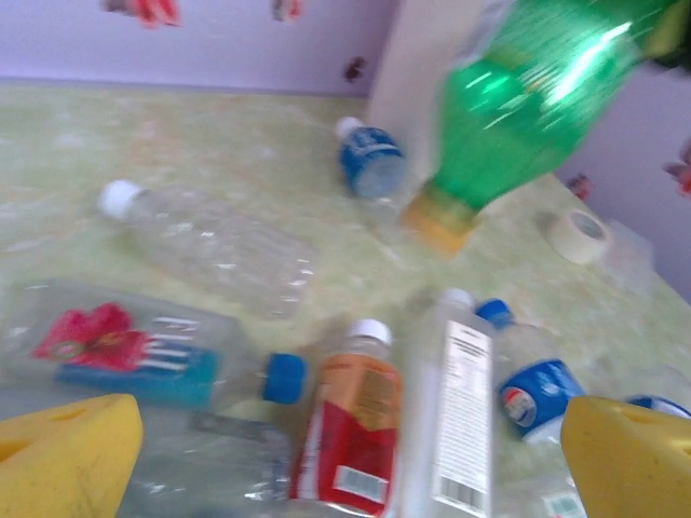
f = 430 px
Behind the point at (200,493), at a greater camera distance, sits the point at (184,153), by 21.9 centimeters.
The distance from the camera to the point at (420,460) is 24.0 centimeters.
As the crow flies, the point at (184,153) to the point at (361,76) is 33.7 centimeters.
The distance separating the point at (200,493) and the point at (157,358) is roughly 7.2 centimeters.
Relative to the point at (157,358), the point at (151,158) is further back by 17.2 centimeters.
